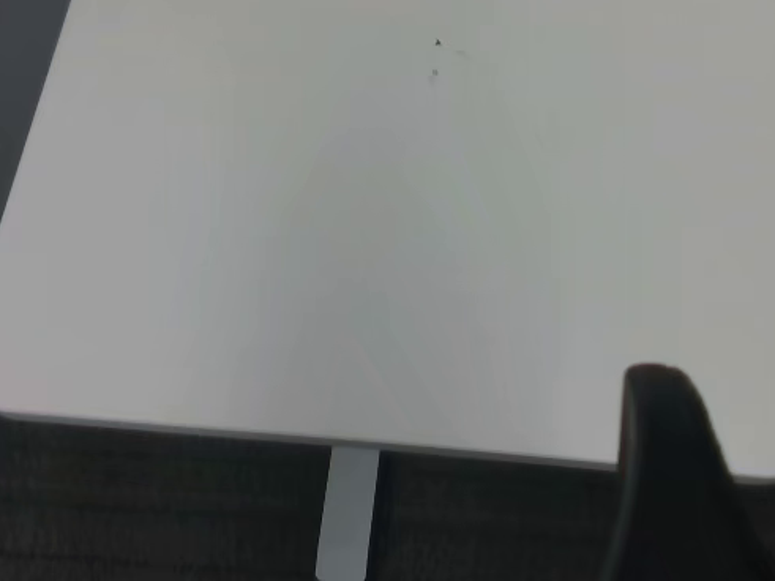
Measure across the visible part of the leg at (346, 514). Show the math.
Real span ~ 6.2 cm
Opposite edges: (323, 512), (372, 518)
Apparent span = sqrt((372 - 323)**2 + (518 - 512)**2) = 49 px
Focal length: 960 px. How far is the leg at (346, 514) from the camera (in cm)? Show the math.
Depth = focal length * real span / apparent span = 960 * 6.2 / 49 = 121.5 cm
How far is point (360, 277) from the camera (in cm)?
50.2
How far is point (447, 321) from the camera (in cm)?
49.2
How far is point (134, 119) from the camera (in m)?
0.54
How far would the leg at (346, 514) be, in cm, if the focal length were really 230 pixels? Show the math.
Depth = focal length * real span / apparent span = 230 * 6.2 / 49 = 29.1 cm
